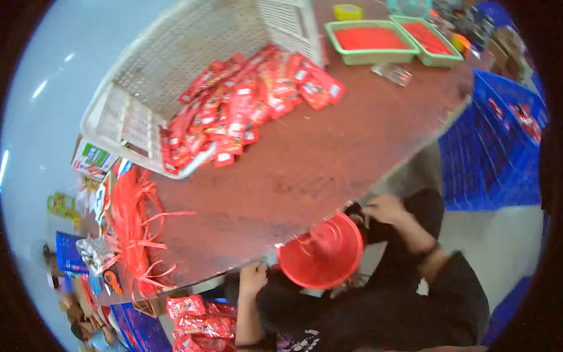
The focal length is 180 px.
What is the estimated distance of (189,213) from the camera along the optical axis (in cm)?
50.6

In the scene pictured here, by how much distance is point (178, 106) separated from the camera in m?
0.66

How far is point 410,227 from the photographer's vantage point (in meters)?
0.33

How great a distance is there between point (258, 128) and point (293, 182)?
205 mm

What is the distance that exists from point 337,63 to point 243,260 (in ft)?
2.32

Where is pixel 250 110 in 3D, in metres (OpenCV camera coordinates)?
(-0.093, -0.193, 0.511)

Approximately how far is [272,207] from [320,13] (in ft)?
2.99

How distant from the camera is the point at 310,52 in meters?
0.44

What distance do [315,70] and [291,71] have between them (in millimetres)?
77

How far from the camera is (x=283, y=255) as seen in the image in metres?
0.50

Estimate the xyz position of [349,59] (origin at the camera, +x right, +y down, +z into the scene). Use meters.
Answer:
(0.241, -0.399, 0.503)

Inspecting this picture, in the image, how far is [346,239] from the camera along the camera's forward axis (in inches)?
19.14

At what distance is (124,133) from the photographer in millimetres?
379

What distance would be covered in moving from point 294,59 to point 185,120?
436mm

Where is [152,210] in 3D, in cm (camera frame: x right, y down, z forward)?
(-52.0, 14.4, 58.9)

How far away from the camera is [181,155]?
546mm

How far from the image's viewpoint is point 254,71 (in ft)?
1.79
